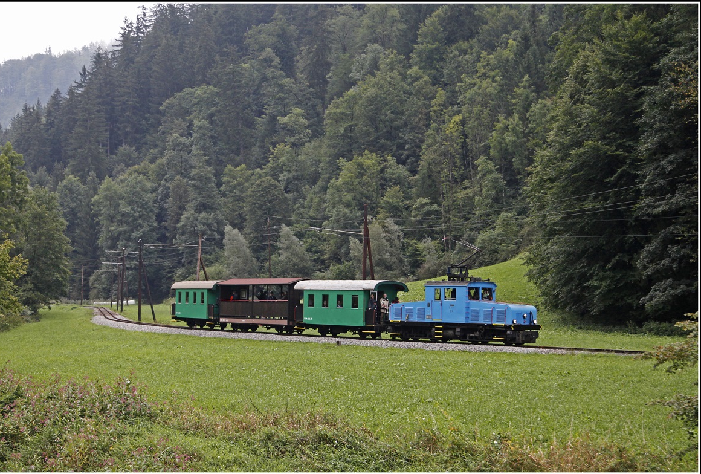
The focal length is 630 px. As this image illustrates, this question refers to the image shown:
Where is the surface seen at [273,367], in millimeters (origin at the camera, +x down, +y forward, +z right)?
(4439, 21508, -2614)

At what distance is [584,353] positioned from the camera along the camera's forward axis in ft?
73.7

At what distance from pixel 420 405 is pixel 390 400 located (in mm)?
937

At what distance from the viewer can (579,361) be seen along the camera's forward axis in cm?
2042

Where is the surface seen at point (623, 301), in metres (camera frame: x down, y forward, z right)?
(3.44, 33.72, 14.48)

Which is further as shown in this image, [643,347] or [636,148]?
[636,148]

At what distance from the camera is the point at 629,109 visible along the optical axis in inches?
1391

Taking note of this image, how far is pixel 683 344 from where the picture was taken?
971 cm

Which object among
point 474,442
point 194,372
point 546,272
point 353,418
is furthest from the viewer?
point 546,272

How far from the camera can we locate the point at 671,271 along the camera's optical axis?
30.5m

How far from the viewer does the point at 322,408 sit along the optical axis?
46.4ft

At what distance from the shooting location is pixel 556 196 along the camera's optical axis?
124 feet

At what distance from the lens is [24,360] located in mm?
25141

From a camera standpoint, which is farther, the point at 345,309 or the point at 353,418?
the point at 345,309

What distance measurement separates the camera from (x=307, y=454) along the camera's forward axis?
458 inches

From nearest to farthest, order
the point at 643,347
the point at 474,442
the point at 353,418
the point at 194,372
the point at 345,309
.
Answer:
1. the point at 474,442
2. the point at 353,418
3. the point at 194,372
4. the point at 643,347
5. the point at 345,309

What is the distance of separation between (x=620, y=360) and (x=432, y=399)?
332 inches

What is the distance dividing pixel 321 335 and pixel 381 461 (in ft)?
73.5

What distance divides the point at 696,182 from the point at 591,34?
28027mm

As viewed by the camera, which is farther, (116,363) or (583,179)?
(583,179)

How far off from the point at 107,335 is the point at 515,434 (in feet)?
103

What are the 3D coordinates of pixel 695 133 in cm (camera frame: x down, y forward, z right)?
(-474, 2933, 1590)

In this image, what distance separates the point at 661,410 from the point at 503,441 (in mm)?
4811
